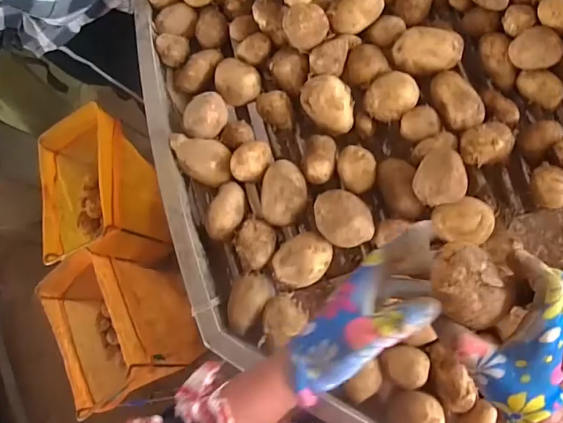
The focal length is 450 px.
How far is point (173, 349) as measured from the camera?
105.9 cm

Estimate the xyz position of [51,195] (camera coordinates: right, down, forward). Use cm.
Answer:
(-54.0, -5.7, 95.0)

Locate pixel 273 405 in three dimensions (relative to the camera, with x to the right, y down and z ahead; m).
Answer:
(-0.011, 0.143, 0.318)

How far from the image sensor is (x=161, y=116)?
1.908ft

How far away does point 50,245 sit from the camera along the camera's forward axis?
881 millimetres

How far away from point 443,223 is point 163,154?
1.175 ft

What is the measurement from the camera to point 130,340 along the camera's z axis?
2.662 feet

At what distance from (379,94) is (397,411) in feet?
1.234

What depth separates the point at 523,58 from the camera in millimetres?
476

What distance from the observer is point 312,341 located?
12.61 inches

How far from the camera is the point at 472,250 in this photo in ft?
0.980

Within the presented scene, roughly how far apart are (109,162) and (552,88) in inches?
31.63

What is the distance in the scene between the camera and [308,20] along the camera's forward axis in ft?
1.698

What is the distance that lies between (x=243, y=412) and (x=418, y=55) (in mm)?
443

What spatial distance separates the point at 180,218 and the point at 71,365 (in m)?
0.559

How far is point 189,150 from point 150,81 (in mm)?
133

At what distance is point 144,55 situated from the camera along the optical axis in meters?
0.612

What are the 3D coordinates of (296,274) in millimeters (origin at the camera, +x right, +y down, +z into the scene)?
(17, 72, 514)
